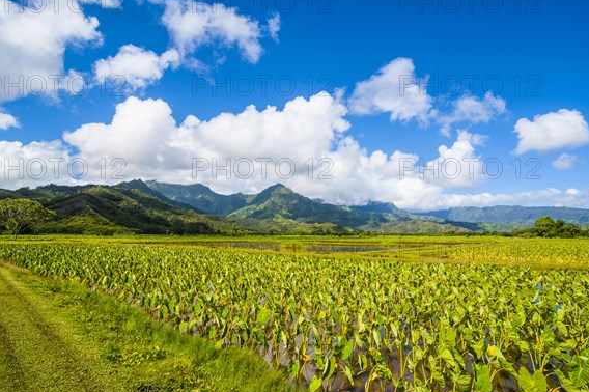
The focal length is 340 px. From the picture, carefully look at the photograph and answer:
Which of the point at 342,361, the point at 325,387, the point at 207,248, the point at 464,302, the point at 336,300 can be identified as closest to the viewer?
the point at 325,387

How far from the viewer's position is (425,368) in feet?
35.2

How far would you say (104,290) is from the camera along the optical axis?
71.6ft

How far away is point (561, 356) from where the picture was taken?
8767 mm

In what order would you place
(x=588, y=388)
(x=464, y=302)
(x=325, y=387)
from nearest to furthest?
(x=588, y=388), (x=325, y=387), (x=464, y=302)

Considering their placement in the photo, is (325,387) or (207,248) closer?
(325,387)

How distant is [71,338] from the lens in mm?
10929

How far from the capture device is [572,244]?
254 ft

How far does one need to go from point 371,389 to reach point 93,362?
7.75m

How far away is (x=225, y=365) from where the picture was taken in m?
9.69

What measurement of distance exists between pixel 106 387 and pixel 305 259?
28054 millimetres

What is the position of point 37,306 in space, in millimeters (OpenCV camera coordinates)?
(-11405, 4933, 14852)

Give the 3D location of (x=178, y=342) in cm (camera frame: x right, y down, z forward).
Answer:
(-393, 500, 1136)

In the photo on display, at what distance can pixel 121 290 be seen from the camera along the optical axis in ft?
63.2

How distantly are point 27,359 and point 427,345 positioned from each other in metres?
11.3

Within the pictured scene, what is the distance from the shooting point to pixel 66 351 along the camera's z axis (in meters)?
9.84

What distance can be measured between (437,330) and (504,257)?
44769mm

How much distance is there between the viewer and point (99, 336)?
11376 millimetres

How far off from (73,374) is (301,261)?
1026 inches

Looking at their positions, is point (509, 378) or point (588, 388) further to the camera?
point (509, 378)

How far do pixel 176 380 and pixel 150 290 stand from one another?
1244 cm

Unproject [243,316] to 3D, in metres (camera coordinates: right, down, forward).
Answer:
(-1.96, 4.63, 12.77)
